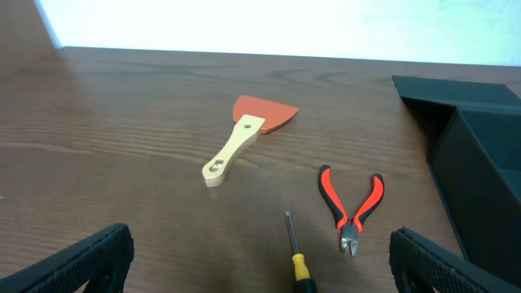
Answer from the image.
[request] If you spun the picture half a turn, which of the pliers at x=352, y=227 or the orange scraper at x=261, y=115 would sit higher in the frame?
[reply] The pliers.
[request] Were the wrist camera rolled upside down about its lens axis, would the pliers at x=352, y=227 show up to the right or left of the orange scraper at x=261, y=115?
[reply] Left.
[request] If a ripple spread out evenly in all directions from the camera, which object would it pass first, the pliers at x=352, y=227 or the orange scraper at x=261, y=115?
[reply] The pliers.
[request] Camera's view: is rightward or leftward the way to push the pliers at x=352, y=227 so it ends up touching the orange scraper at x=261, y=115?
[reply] Leftward.
